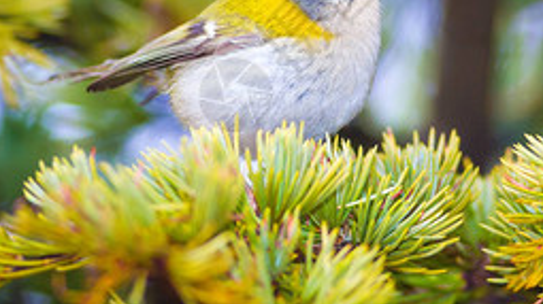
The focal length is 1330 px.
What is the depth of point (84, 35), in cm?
36.1
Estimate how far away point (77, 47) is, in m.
0.36
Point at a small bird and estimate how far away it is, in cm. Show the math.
Position in the image: (267, 52)
Edges: (54, 77), (377, 13)
Size in the image = √((377 − 54)² + (77 − 13)²) = 329 px
Real size ≈ 8.2 cm
Distance from the camera = focal length × real size ÷ size in the image = 1330 × 8.2 ÷ 329 = 33.1 cm
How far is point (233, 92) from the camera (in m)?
0.32
